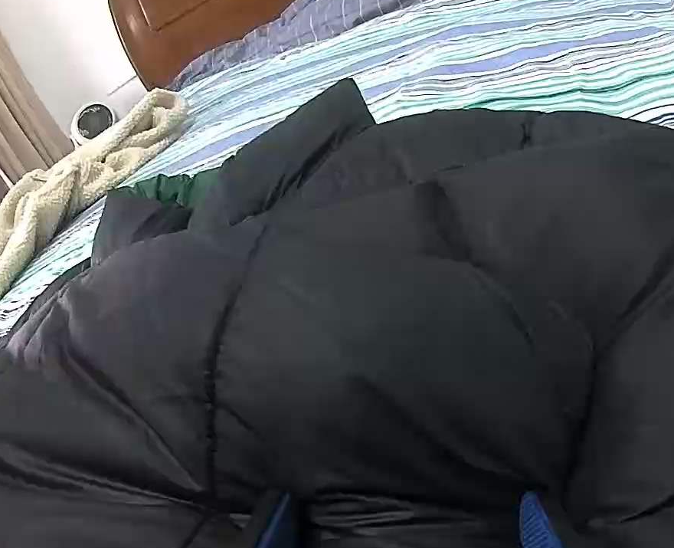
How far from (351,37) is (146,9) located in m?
1.136

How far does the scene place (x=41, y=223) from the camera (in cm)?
62.4

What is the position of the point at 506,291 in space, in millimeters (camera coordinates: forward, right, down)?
(114, 43, 4)

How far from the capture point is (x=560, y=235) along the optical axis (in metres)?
0.122

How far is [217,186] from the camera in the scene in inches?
10.76

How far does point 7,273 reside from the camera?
555 mm

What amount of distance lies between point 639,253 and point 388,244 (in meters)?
0.070

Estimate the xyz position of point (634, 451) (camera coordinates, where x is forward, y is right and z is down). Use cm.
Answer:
(8.6, 6.7, 3.8)

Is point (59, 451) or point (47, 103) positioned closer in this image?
point (59, 451)

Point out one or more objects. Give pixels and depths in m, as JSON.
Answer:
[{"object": "jacket", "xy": [413, 301], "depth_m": 0.114}]

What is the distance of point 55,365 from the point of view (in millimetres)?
138

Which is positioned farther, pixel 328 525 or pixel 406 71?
pixel 406 71

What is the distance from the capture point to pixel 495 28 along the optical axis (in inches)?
21.05

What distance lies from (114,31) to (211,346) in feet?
7.048

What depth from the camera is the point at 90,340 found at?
5.37 inches

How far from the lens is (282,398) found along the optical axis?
0.109 metres

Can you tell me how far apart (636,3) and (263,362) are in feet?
2.282

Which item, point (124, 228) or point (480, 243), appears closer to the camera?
point (480, 243)
